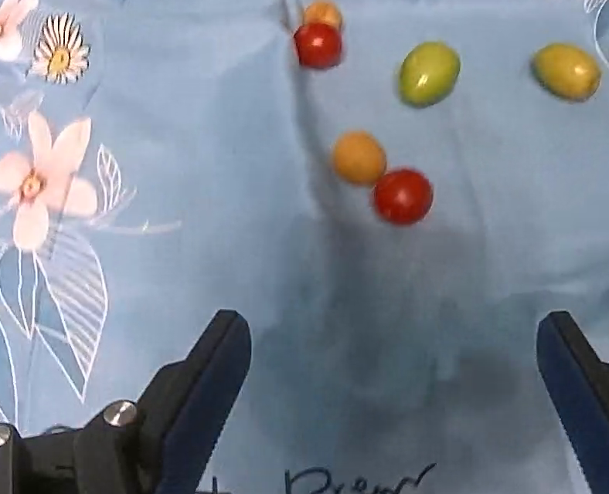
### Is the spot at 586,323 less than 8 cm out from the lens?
no

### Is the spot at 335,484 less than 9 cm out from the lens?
no

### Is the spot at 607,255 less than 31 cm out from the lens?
yes

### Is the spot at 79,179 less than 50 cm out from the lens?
yes

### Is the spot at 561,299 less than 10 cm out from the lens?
no

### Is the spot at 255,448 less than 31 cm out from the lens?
yes

